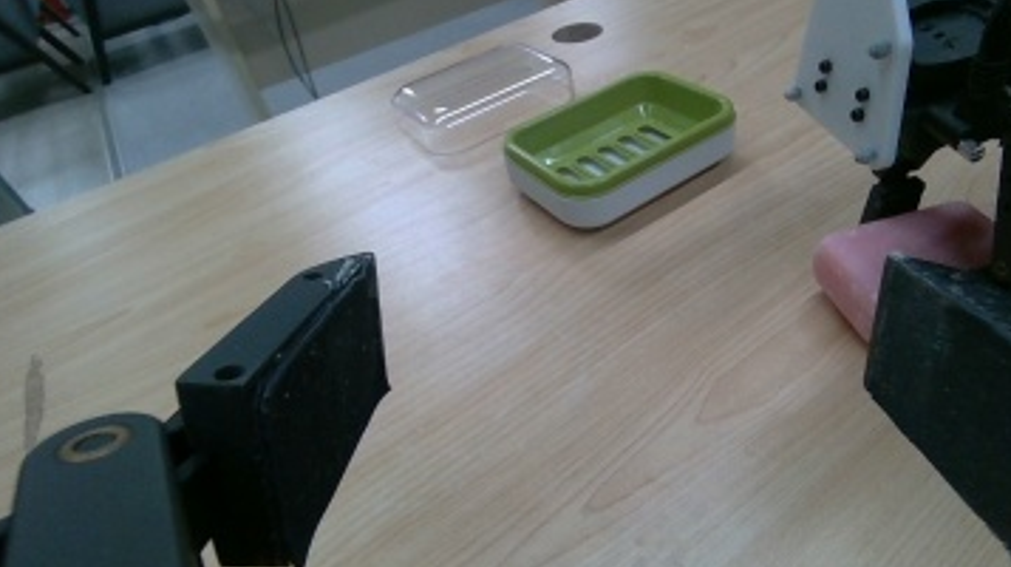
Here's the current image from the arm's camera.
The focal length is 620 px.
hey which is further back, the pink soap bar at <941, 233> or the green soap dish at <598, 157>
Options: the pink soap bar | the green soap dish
the green soap dish
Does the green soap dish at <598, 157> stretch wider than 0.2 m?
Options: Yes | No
No
